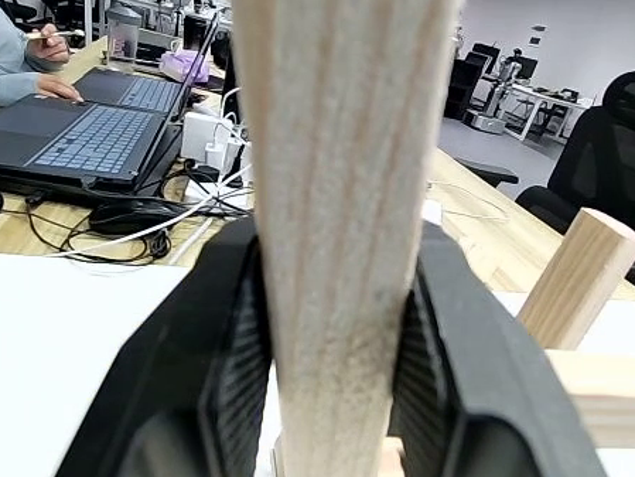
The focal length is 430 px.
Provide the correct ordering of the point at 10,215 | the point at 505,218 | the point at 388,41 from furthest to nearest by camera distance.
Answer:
the point at 505,218 → the point at 10,215 → the point at 388,41

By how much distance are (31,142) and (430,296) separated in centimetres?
76.2

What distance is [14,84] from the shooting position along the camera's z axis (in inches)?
34.87

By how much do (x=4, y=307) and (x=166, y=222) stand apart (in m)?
0.20

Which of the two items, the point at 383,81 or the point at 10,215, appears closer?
the point at 383,81

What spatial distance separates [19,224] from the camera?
0.54 metres

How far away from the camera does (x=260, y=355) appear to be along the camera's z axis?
0.07 meters

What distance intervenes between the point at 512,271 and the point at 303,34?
30.38 inches

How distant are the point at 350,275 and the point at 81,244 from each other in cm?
54.3

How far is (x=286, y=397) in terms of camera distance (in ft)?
0.26

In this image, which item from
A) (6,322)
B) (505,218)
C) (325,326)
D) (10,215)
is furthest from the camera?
(505,218)

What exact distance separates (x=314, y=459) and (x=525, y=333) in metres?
0.05

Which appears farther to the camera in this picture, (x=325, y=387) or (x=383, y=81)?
(x=325, y=387)

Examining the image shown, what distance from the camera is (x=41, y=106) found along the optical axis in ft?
2.73

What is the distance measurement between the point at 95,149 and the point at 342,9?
73.8 cm

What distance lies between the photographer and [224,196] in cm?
66.5

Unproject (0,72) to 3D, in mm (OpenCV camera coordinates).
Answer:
(-703, -368, 951)

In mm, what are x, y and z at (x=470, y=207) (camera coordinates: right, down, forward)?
(361, -75, 991)

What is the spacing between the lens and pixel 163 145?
2.627 feet

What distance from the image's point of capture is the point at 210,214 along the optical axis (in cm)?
63.1

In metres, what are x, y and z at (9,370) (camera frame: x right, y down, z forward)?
(-0.245, 0.104, 0.358)

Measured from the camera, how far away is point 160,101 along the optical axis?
106.2 centimetres

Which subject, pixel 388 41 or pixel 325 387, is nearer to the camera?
pixel 388 41
